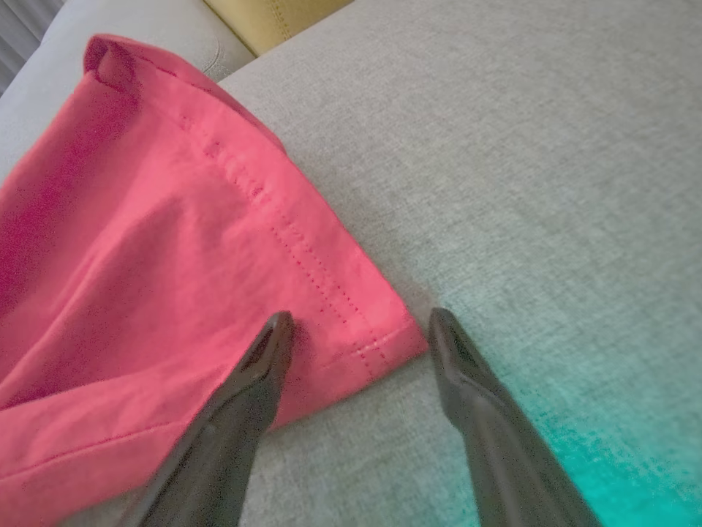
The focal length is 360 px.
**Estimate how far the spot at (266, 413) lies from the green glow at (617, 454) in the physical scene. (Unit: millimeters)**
78 millimeters.

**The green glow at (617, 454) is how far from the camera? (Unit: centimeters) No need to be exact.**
7 centimeters.

